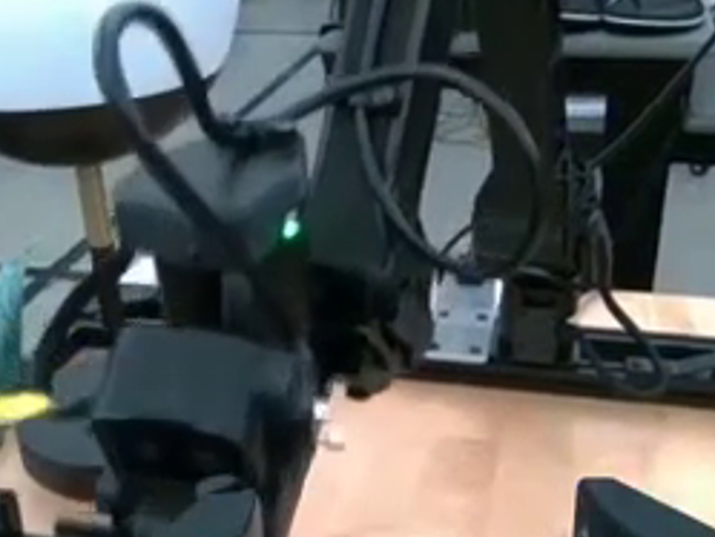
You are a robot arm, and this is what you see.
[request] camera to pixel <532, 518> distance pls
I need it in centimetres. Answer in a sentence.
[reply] The distance between the lens and pixel <532, 518> is 55.6 centimetres.
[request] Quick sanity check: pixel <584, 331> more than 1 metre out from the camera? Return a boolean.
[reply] false
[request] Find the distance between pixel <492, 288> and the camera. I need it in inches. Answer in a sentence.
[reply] The depth of pixel <492, 288> is 30.8 inches.
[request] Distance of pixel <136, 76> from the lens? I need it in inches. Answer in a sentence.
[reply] In camera coordinates, pixel <136, 76> has a depth of 18.5 inches.
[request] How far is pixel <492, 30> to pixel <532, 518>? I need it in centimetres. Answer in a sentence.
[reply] Taking depth into account, pixel <492, 30> and pixel <532, 518> are 28.5 centimetres apart.
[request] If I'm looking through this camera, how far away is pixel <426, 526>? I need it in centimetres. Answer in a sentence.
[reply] From the viewpoint of this photo, pixel <426, 526> is 54.9 centimetres away.
